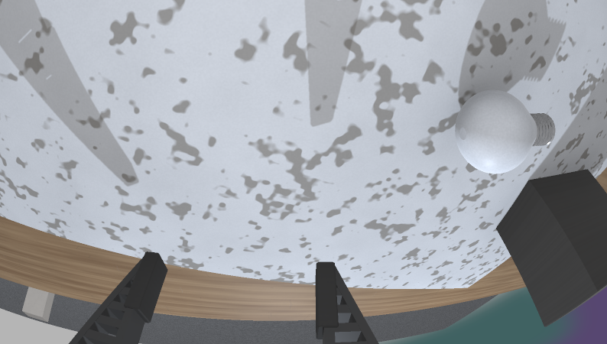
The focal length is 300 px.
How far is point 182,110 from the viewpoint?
9.2 cm

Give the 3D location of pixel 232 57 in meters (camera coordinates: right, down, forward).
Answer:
(-0.021, -0.034, 0.082)

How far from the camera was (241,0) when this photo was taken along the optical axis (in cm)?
7.1

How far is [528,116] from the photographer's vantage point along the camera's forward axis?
0.082 meters

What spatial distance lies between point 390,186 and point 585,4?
12.8 centimetres

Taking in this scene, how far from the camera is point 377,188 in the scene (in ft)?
0.434

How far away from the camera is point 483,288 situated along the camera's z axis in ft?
0.973

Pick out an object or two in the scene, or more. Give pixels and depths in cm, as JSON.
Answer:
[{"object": "bulb", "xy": [499, 131], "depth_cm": 8.2}, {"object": "box", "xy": [565, 241], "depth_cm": 11.8}]

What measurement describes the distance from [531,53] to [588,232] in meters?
0.115

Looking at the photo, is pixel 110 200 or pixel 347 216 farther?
pixel 347 216

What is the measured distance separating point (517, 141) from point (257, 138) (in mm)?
90

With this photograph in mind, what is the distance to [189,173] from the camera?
0.111m

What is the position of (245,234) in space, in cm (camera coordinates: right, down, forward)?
(-2.8, 3.1, 14.3)

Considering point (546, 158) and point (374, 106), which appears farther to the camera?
point (546, 158)

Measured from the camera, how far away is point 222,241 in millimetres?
145

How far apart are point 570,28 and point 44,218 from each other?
268mm

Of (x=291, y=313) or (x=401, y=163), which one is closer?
(x=401, y=163)

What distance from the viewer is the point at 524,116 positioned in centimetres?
8.1
